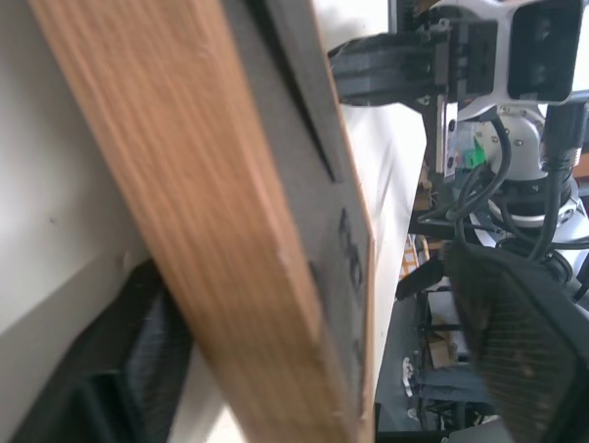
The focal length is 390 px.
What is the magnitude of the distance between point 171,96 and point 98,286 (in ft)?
0.13

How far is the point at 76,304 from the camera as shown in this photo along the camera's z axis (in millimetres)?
69

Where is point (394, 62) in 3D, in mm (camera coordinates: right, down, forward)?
(46, -72, 174)

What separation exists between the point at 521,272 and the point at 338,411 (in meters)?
0.04

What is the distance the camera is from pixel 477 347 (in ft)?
0.27

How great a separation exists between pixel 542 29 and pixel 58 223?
0.19 m

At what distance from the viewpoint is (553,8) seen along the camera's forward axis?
15.1 centimetres

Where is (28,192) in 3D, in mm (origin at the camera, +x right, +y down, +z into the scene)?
(-45, -5, 64)

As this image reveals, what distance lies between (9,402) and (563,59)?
0.662ft

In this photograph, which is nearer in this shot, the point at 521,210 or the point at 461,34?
the point at 461,34

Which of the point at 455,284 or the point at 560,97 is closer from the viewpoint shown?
the point at 455,284

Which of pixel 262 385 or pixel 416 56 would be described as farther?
pixel 416 56

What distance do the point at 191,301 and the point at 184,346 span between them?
14 millimetres

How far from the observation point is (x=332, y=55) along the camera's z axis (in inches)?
6.60

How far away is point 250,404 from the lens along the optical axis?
0.07 metres

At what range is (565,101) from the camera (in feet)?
0.51

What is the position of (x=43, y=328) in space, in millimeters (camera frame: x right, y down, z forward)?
(-43, 18, 66)

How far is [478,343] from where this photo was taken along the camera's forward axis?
0.267 ft

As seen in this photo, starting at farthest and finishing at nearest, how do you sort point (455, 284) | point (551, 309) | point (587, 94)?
point (587, 94), point (455, 284), point (551, 309)

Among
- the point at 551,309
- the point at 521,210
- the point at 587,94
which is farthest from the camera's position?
the point at 521,210

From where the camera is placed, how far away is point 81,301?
6.9 cm

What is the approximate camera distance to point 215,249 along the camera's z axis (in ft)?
0.20
